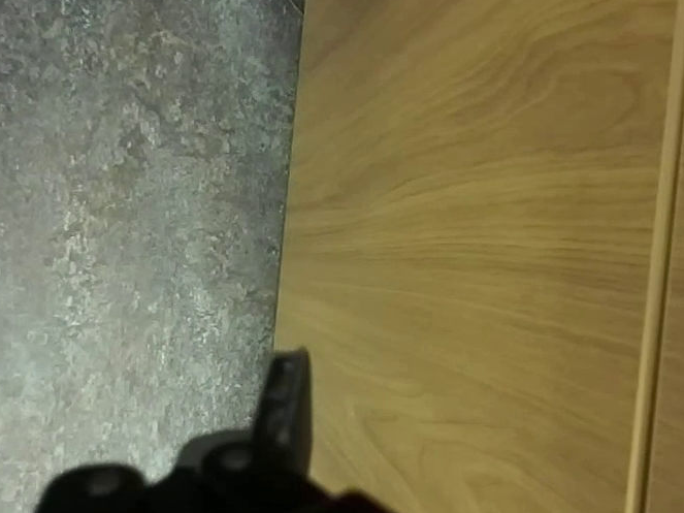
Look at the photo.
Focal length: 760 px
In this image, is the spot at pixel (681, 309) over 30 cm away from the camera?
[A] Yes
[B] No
[B] No
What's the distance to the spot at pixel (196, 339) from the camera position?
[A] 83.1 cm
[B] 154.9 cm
[A] 83.1 cm
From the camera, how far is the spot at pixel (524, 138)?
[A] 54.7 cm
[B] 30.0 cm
[B] 30.0 cm
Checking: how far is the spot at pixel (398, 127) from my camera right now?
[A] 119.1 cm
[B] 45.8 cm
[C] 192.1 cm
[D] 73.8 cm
[B] 45.8 cm
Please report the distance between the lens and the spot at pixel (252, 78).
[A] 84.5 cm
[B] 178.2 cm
[A] 84.5 cm
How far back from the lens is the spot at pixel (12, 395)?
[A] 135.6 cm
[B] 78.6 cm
[B] 78.6 cm
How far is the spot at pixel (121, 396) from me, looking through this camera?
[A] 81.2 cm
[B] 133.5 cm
[A] 81.2 cm
